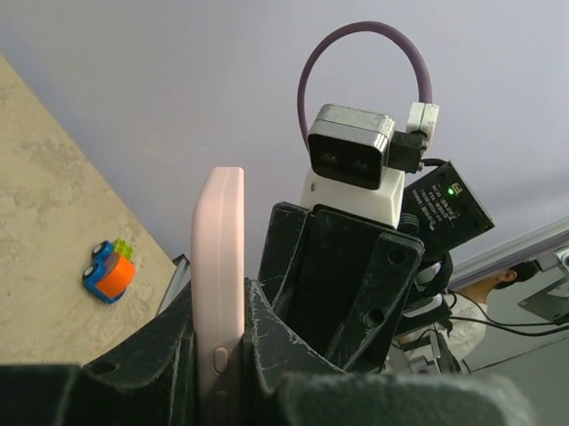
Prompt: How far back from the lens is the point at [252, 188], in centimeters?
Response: roughly 75.2 cm

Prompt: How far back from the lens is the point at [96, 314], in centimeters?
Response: roughly 54.1 cm

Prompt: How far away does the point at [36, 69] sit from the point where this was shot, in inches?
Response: roughly 25.9 in

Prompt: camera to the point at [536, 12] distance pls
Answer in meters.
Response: roughly 0.640 m

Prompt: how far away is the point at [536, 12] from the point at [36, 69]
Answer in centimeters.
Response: roughly 79.7 cm

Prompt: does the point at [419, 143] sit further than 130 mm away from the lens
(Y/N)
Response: Y

